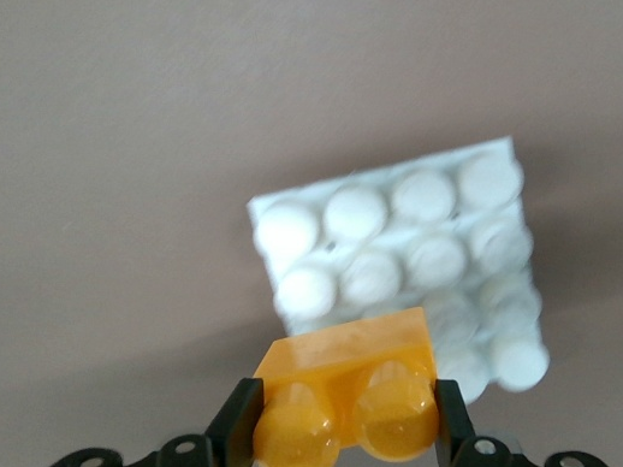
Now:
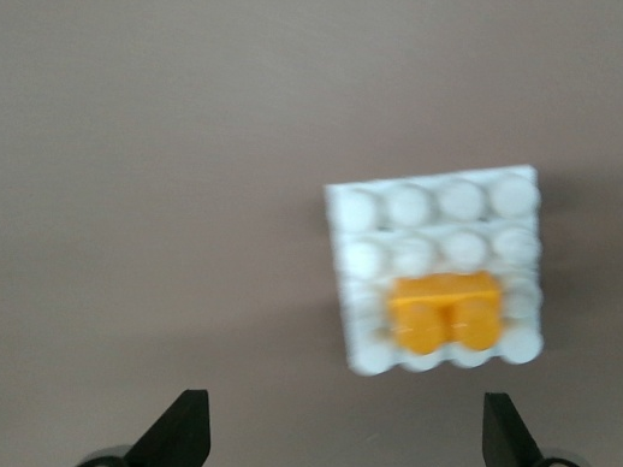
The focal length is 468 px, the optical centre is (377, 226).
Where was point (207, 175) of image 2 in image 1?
[77, 208]
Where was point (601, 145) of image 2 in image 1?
[591, 99]
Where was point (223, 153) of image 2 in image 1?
[93, 176]
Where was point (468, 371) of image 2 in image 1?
hidden
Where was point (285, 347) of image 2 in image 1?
hidden
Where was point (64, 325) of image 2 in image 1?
out of view
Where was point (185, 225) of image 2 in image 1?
[62, 279]
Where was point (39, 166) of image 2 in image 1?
out of view
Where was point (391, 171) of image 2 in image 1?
[326, 169]
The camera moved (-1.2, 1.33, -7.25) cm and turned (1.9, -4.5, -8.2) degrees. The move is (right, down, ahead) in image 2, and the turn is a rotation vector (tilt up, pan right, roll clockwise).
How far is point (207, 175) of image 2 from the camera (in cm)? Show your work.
Match in image 1: (77, 208)
Lens distortion: small
Without the rotation = (77, 208) rotated by (-1.9, 4.5, 8.2) degrees = (131, 186)
Disparity in x = 131 - 207 = -76 px
Pixels from centre = 131 - 377 = -246 px
Depth = (focal length × move right - pixels from centre × move ahead) / disparity = (468 × (-1.2) - (-246) × (-7.25)) / (-76) = (-561.6 - 1783.5) / (-76) = -2345.1 / (-76) = 30.9 cm
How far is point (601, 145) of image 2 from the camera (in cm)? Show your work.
Match in image 1: (591, 99)
Lens distortion: small
Without the rotation = (591, 99) rotated by (-1.9, 4.5, 8.2) degrees = (651, 146)
Disparity in x = 651 - 601 = 50 px
Pixels from centre = 651 - 377 = 274 px
Depth = (focal length × move right - pixels from centre × move ahead) / disparity = (468 × (-1.2) - 274 × (-7.25)) / 50 = (-561.6 - (-1986.5)) / 50 = 1424.9 / 50 = 28.5 cm
